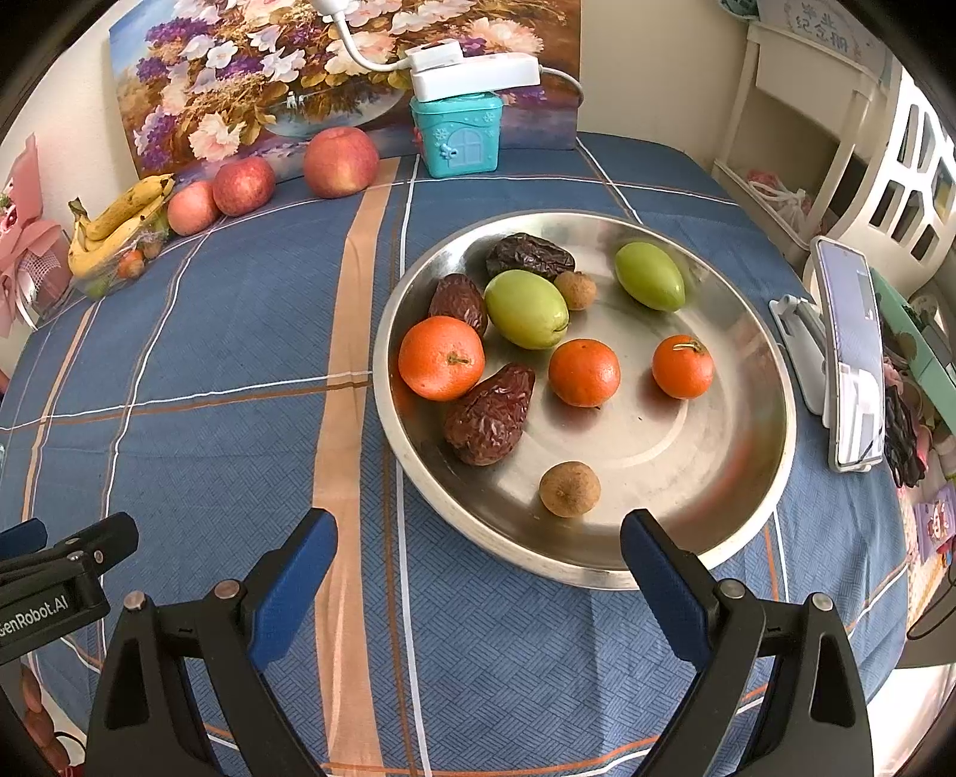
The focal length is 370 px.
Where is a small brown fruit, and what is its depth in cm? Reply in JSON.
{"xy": [569, 489], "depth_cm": 14.6}
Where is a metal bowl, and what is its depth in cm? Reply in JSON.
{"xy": [708, 462], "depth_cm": 16.8}
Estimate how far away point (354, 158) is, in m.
0.262
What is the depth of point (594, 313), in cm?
21.7
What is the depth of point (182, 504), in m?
0.162
